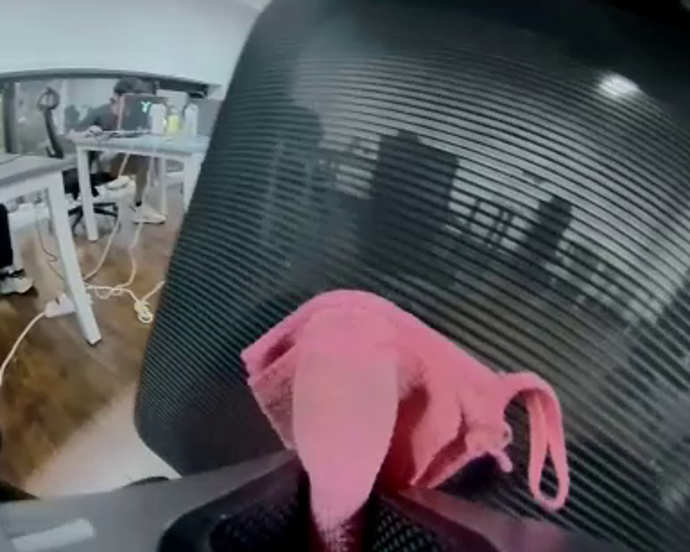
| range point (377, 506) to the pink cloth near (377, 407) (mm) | 35 |
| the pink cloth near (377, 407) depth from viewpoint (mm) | 78 |
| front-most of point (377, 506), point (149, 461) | point (377, 506) |
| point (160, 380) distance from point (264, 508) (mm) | 157 |
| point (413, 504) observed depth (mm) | 61 |
